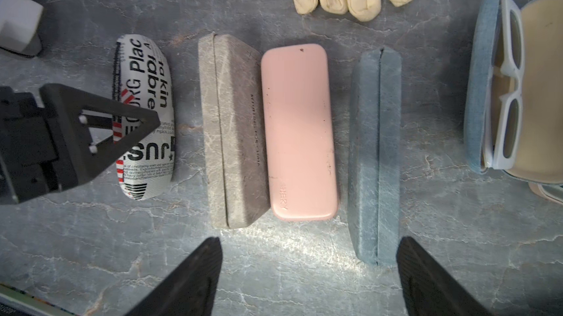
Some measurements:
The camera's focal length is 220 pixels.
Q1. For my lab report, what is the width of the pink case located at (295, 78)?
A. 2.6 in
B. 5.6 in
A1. A

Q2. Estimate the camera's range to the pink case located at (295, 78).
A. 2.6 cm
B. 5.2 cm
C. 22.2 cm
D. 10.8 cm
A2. C

